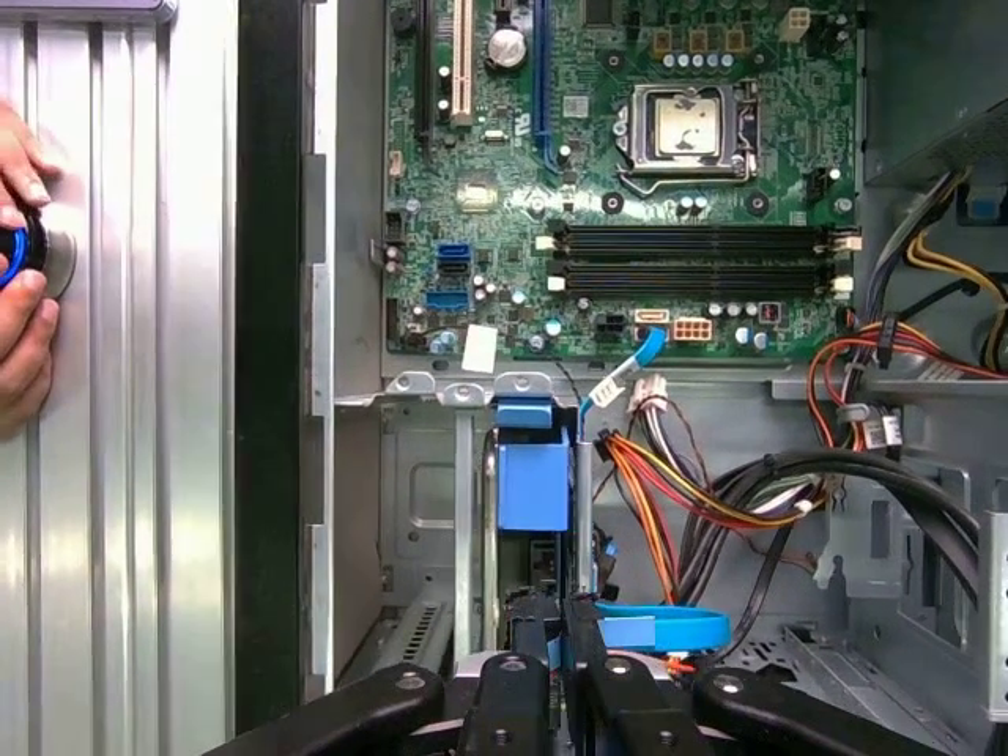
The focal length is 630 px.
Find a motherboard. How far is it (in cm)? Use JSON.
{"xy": [615, 169], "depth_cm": 33.0}
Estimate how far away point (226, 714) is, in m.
0.360
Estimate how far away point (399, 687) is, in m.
0.106
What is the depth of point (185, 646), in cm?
36.1
